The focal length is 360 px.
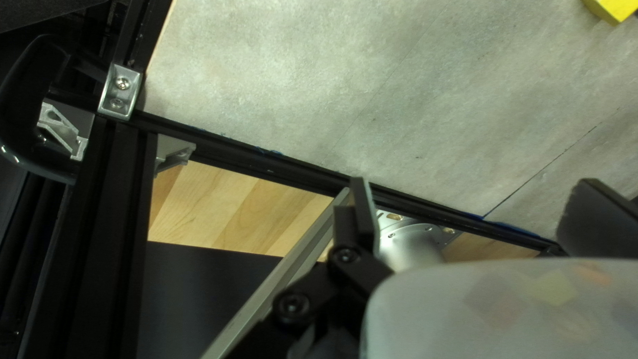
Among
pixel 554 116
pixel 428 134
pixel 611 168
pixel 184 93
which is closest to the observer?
pixel 184 93

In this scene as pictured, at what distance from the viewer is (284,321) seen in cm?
9.2

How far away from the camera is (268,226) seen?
40.8 cm

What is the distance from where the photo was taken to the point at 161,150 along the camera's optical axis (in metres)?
0.244

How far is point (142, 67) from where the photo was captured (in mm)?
238

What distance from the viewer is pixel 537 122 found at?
0.398 m

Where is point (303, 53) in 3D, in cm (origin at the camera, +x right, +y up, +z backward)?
(-1.2, 9.4, -26.2)

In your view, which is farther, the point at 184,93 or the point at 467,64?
the point at 467,64

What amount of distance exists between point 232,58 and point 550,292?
235mm

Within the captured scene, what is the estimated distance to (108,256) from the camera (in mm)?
171

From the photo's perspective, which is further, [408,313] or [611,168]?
[611,168]

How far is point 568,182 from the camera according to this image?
0.520 meters

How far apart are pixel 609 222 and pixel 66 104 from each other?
283mm

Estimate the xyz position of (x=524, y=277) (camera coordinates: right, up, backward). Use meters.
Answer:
(0.045, -0.021, -0.077)

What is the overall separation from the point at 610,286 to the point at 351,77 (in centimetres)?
24.1

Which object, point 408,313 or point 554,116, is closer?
point 408,313

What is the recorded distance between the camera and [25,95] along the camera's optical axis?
26.3 cm

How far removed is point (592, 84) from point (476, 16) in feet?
0.639

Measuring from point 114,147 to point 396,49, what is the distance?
0.707 feet

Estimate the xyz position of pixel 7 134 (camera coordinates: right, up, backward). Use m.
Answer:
(-0.202, 0.030, -0.230)

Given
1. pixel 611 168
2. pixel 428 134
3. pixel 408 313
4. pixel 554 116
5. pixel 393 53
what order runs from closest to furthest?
pixel 408 313, pixel 393 53, pixel 428 134, pixel 554 116, pixel 611 168

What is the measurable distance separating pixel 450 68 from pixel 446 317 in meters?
0.285

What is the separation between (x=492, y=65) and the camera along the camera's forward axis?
0.321m
